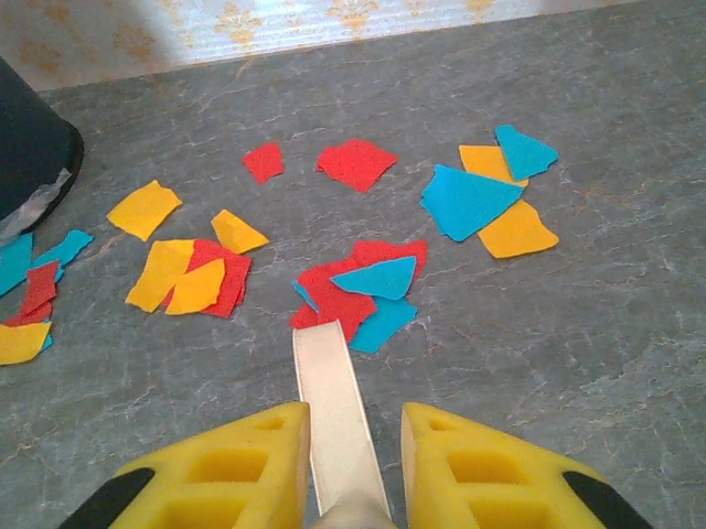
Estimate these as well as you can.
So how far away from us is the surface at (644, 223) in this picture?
around 33.0 centimetres
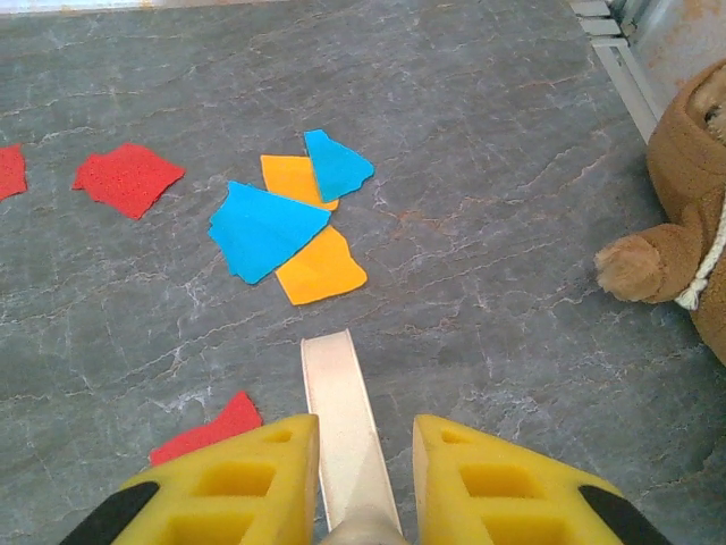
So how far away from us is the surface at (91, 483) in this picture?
around 23.6 centimetres
